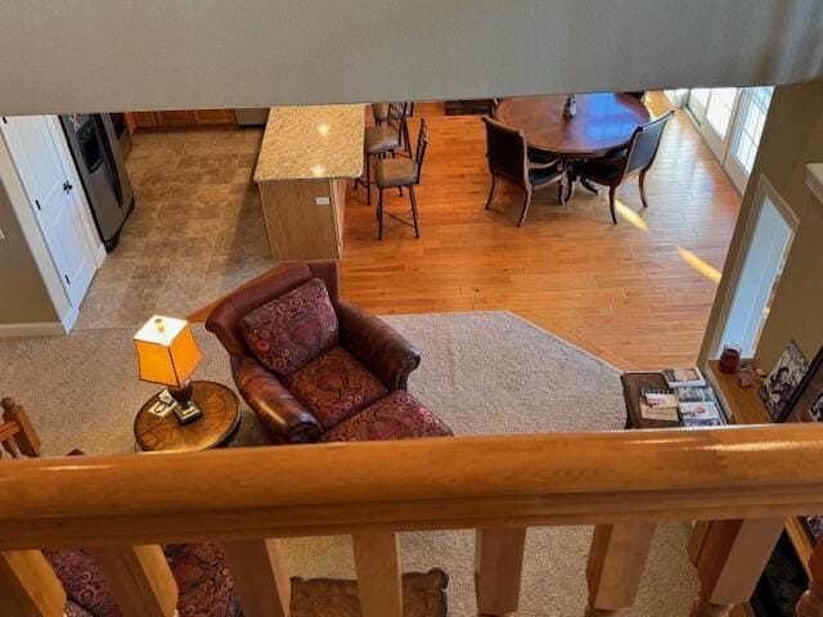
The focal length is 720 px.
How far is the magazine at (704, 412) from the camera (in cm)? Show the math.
Opposite edges: (679, 414), (722, 413)
Actual size ≈ 23.0 cm
Apparent size = sqrt((722 - 679)^2 + (414 - 413)^2) = 43 px
Depth = focal length * actual size / apparent size = 720 * 23.0 / 43 = 385.1 cm
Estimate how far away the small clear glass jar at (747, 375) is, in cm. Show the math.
Opposite edges: (746, 360), (746, 387)
Actual size ≈ 14.8 cm
Apparent size = 387 - 360 = 27 px
Depth = focal length * actual size / apparent size = 720 * 14.8 / 27 = 394.7 cm
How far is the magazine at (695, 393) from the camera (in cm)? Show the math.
Opposite edges: (676, 394), (713, 393)
Actual size ≈ 21.0 cm
Apparent size = sqrt((713 - 676)^2 + (394 - 393)^2) = 37 px
Depth = focal length * actual size / apparent size = 720 * 21.0 / 37 = 408.6 cm
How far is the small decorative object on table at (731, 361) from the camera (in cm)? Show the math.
Opposite edges: (730, 344), (730, 375)
Actual size ≈ 16.8 cm
Apparent size = 375 - 344 = 31 px
Depth = focal length * actual size / apparent size = 720 * 16.8 / 31 = 390.2 cm
